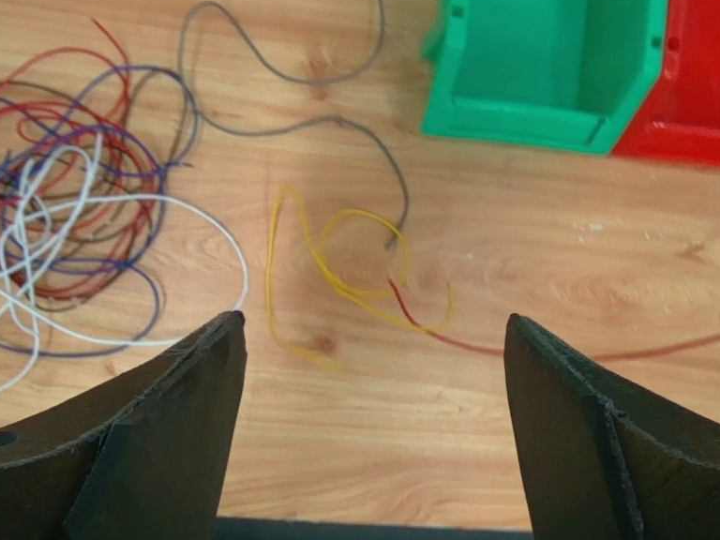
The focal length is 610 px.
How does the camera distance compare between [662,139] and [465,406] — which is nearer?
[662,139]

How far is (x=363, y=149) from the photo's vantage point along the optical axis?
38.6cm

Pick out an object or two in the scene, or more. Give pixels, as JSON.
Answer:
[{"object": "cables", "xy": [30, 188]}]

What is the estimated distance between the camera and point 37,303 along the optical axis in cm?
36.8

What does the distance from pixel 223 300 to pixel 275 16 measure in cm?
17.9

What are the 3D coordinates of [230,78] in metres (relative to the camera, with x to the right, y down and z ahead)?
(-0.080, -0.118, 0.373)

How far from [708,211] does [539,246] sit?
12.7cm

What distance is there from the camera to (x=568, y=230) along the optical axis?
0.405m

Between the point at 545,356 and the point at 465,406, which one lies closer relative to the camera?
the point at 545,356

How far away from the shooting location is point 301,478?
395 mm

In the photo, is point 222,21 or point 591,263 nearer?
point 222,21

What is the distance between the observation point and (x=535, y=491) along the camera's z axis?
119 millimetres

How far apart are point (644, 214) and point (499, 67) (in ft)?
0.467

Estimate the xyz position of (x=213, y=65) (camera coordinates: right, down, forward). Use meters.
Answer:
(-0.090, -0.126, 0.372)

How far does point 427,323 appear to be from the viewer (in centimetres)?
39.8

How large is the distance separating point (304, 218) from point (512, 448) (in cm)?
20.7

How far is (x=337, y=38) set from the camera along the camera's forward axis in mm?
379

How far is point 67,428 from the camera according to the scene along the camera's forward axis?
0.258ft
